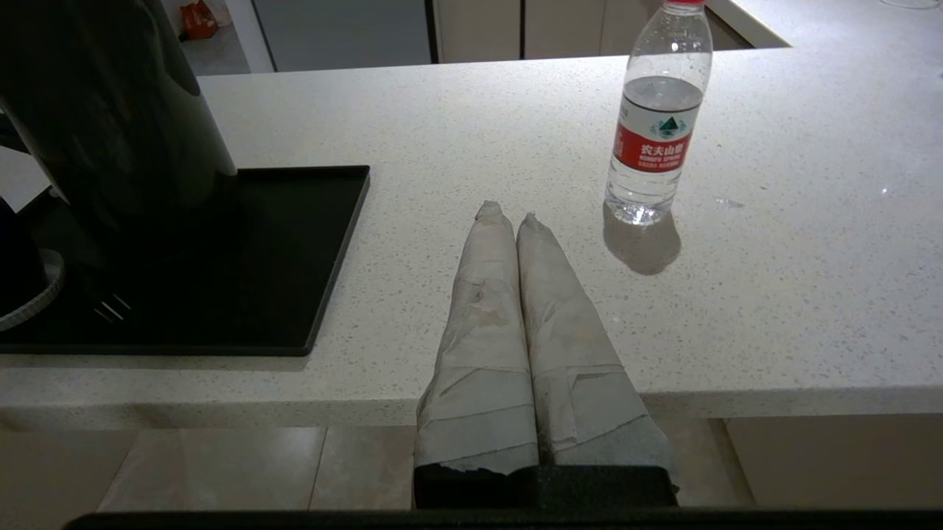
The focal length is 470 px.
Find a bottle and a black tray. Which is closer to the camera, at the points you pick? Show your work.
Bottle: at (669, 59), depth ≈ 33.9 cm
Black tray: at (233, 297), depth ≈ 39.8 cm
Comparison: 33.9 < 39.8
Closer to the camera: bottle
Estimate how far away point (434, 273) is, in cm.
40.8
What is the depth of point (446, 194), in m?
0.48
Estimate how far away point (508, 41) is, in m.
1.65
